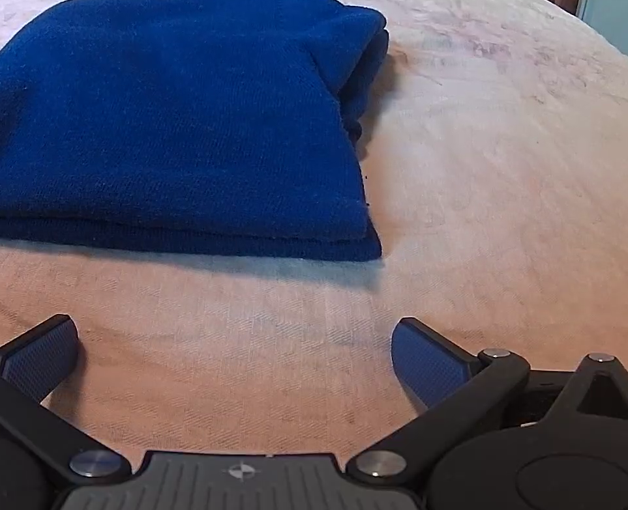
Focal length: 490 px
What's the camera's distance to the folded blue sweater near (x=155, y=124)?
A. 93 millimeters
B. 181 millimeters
B
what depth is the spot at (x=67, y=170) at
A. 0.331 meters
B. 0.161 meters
B
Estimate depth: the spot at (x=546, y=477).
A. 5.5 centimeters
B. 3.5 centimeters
A
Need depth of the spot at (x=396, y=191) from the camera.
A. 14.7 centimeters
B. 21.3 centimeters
B
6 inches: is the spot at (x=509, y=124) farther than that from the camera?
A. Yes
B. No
A
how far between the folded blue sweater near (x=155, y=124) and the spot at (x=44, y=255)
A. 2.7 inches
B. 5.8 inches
A
